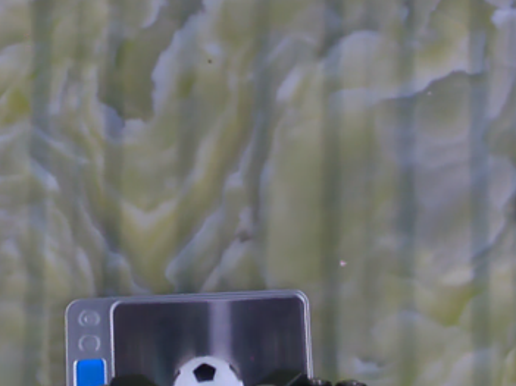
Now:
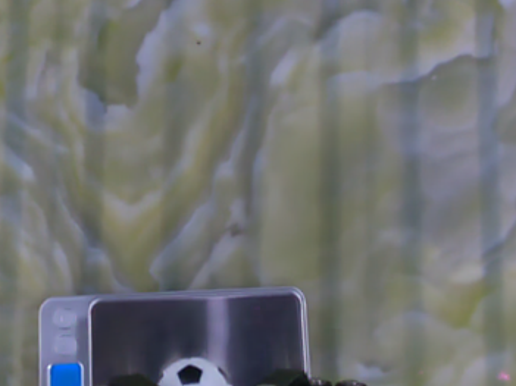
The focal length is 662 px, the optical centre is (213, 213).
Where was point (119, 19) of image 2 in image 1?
[136, 38]
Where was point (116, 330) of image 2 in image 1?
[135, 330]
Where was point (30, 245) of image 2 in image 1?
[55, 250]
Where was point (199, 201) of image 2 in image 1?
[210, 210]
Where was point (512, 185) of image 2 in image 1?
[500, 194]
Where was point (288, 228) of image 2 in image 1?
[293, 234]
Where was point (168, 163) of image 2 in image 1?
[181, 174]
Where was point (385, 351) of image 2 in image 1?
[381, 347]
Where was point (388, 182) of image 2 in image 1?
[385, 192]
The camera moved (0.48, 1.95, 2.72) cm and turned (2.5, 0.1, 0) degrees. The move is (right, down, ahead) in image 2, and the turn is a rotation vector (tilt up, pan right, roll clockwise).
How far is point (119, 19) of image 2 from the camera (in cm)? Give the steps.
Same point in image 1: (136, 38)
Lens distortion: small
Without the rotation = (136, 38) rotated by (-2.5, -0.1, 0) degrees = (136, 69)
Shift in y = 69 - 19 = 50 px
Pixels from centre = 69 - 213 = -144 px
Depth = (focal length * move down - pixels from centre * move ahead) / shift = (662 * 1.95 - (-144) * 2.72) / 50 = (1290.9 - (-391.68)) / 50 = 1682.58 / 50 = 33.7 cm
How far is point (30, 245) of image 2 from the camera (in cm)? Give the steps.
Same point in image 1: (55, 250)
Lens distortion: small
Without the rotation = (55, 250) rotated by (-2.5, -0.1, 0) degrees = (53, 279)
Shift in y = 279 - 245 = 34 px
Pixels from centre = 279 - 213 = 66 px
Depth = (focal length * move down - pixels from centre * move ahead) / shift = (662 * 1.95 - 66 * 2.72) / 34 = (1290.9 - 179.52) / 34 = 1111.38 / 34 = 32.7 cm
